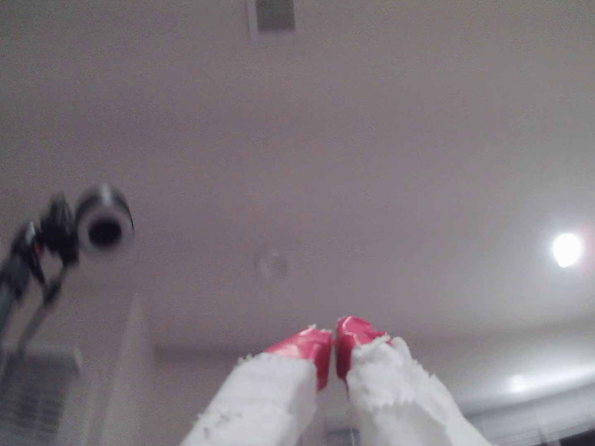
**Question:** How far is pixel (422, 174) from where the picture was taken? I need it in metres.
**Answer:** 1.22 m

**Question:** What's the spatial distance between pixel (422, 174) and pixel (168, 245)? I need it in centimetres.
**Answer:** 67 cm

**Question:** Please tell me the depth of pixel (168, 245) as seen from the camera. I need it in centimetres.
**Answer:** 131 cm

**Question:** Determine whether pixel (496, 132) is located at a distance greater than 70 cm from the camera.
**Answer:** Yes

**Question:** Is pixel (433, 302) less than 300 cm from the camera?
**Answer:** Yes

